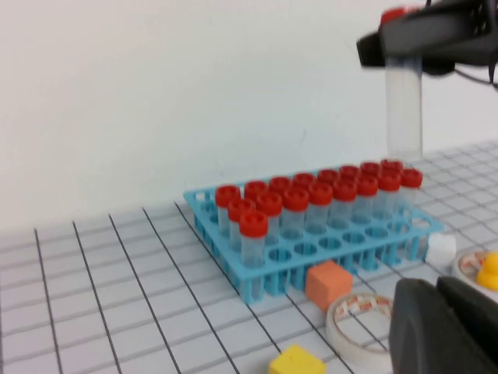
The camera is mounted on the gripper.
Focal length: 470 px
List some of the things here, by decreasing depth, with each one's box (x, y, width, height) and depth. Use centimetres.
1. white plastic object: [426, 233, 31, 33], 58.1 cm
2. white tape roll: [452, 251, 46, 51], 56.4 cm
3. white plastic object: [328, 199, 26, 29], 55.6 cm
4. blue tube rack: [184, 187, 260, 117], 54.8 cm
5. white plastic object: [305, 203, 25, 31], 54.2 cm
6. white plastic object: [217, 206, 13, 30], 53.2 cm
7. white plastic object: [281, 209, 24, 30], 52.9 cm
8. orange block: [305, 261, 47, 51], 49.7 cm
9. white plastic object: [241, 235, 24, 33], 47.7 cm
10. white tape roll: [326, 293, 67, 79], 43.4 cm

